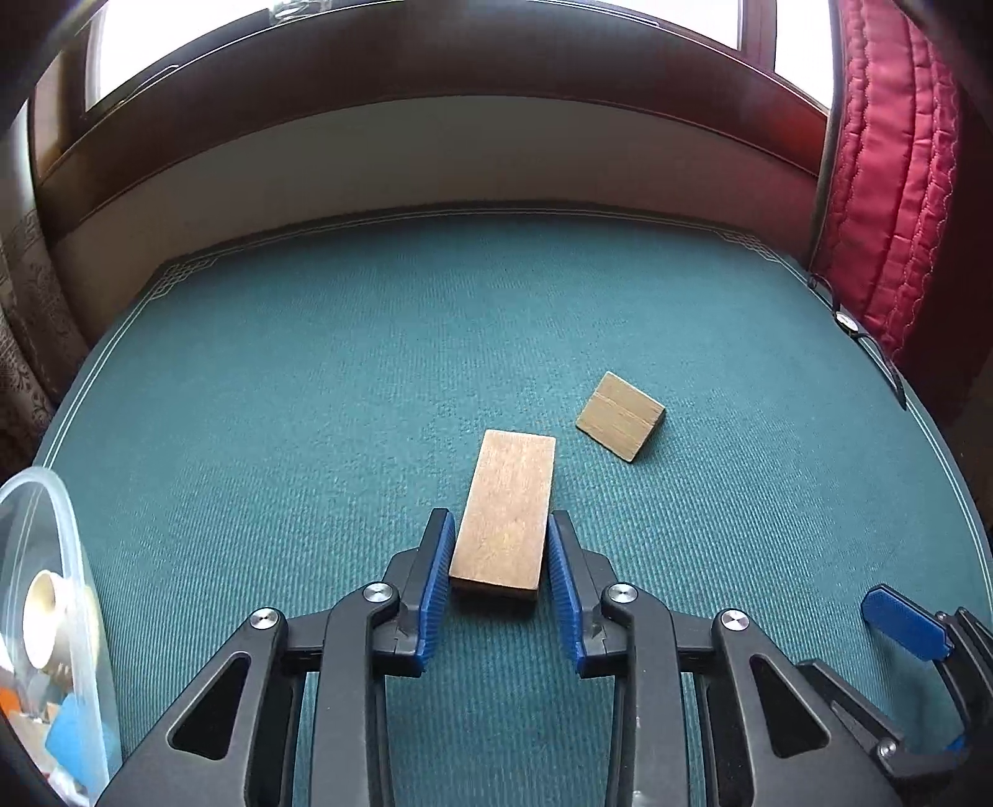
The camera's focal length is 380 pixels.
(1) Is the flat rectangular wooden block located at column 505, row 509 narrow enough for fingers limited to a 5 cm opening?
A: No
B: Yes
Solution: B
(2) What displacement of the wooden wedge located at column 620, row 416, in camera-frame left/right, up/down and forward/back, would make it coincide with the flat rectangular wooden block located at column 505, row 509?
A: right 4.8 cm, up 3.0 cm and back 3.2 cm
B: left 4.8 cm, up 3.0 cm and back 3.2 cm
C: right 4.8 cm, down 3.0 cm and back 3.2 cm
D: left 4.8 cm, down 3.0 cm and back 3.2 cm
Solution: D
